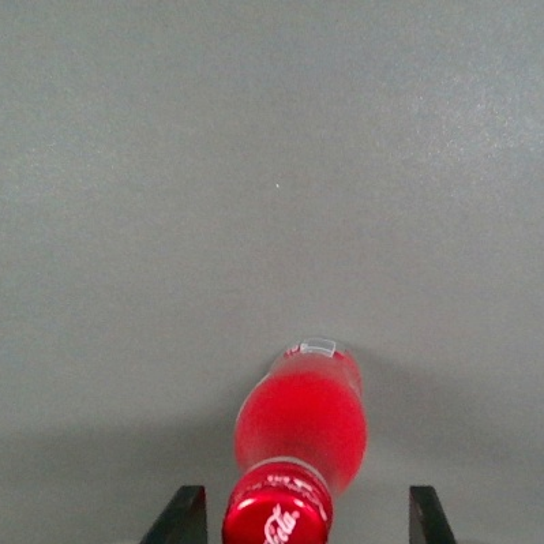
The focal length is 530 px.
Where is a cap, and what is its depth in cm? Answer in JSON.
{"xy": [280, 507], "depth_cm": 12.5}
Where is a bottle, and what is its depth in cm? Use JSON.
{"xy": [301, 421], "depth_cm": 17.2}
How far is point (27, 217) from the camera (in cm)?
30.1
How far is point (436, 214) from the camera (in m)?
0.30
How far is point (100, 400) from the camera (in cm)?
31.4
